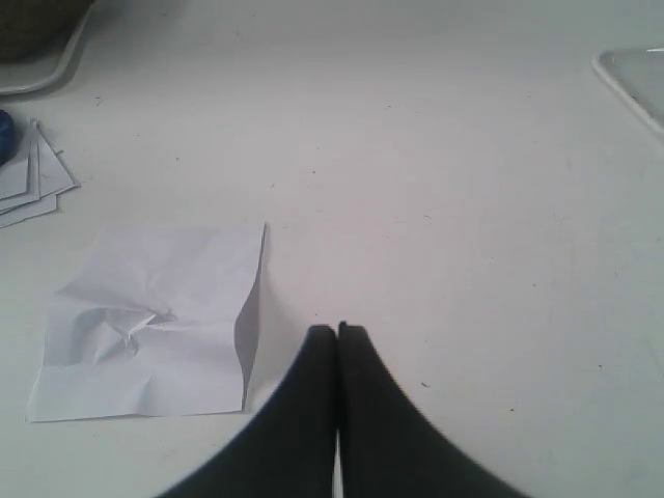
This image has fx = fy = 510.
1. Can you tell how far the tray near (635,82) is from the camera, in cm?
44.8 centimeters
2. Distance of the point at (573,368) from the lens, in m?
0.255 meters
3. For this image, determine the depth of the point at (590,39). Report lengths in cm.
51.2 centimeters
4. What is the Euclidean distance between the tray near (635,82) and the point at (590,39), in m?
0.089 meters
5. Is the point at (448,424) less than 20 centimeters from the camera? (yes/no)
No
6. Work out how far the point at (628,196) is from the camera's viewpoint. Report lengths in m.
0.347 meters
